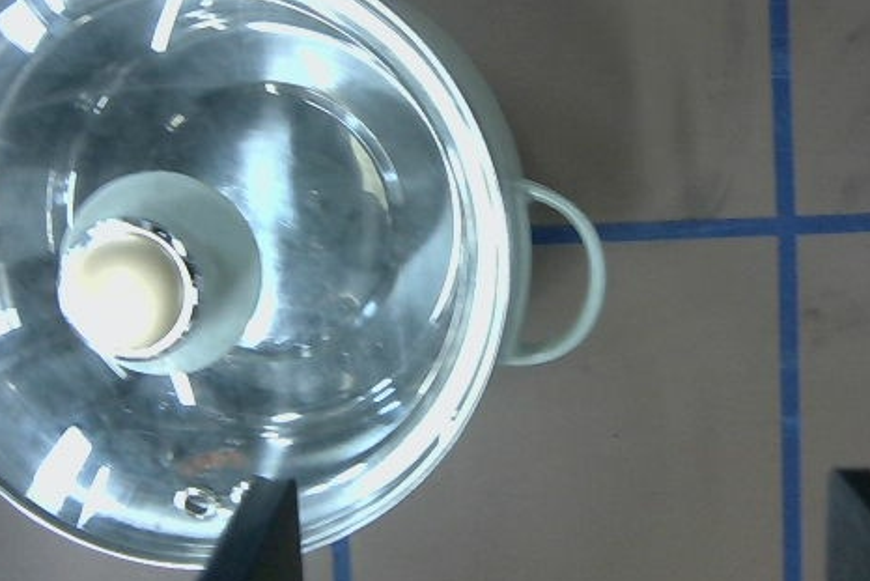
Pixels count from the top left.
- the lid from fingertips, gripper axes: Left by 11.1 cm, up by 3.4 cm and forward by 13.4 cm.
